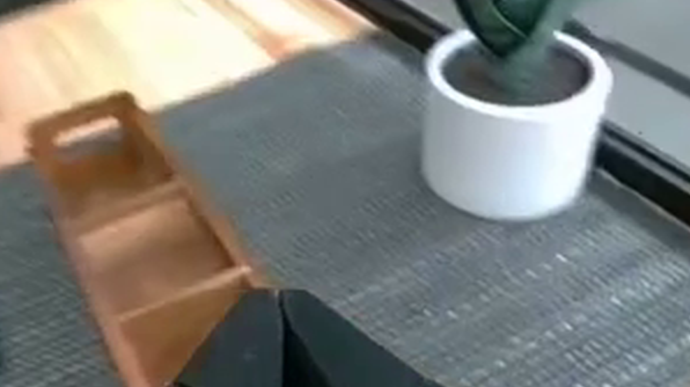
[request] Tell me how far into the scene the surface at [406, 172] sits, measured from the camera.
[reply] About 48.9cm.
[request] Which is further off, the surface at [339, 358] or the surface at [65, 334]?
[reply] The surface at [65, 334].
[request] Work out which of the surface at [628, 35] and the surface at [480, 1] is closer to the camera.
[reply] The surface at [480, 1].
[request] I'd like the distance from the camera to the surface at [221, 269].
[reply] About 40.5cm.
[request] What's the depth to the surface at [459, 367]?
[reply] About 37.2cm.
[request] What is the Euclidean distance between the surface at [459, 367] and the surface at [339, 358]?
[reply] About 30.2cm.
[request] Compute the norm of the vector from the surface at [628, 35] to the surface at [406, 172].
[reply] About 190.4cm.
